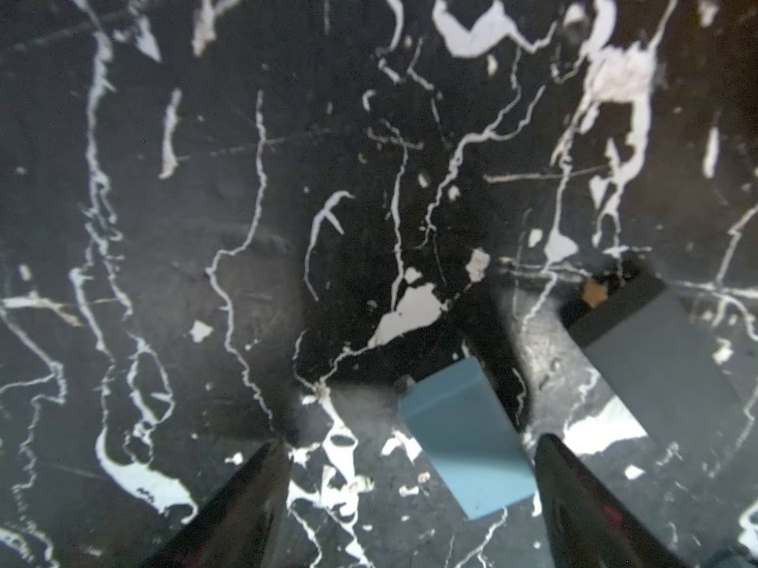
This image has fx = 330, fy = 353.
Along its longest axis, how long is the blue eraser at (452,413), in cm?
around 4.5 centimetres

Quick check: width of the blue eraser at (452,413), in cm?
Roughly 2.4 centimetres.

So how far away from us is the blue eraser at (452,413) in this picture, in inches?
Somewhere near 3.4 inches.

